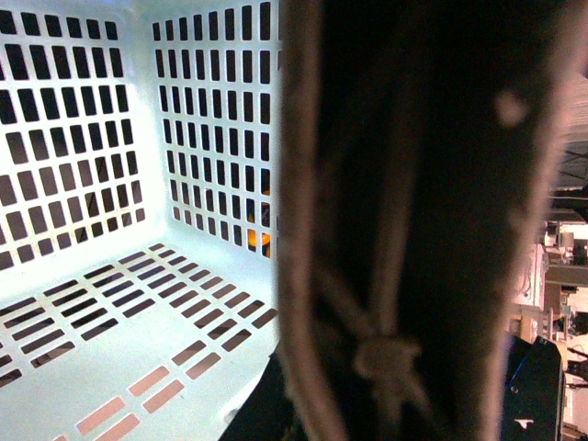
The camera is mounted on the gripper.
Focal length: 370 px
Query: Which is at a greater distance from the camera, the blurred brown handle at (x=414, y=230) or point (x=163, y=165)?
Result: My answer is point (x=163, y=165).
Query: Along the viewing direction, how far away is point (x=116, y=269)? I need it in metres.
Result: It's about 0.272 m away.
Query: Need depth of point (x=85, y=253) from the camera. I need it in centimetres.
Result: It's roughly 26.4 cm from the lens.
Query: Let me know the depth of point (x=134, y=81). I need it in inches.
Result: I'd say 10.1 in.
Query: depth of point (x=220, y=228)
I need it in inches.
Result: Maybe 10.9 in.
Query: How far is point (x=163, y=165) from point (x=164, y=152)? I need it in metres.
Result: 0.010 m or so.
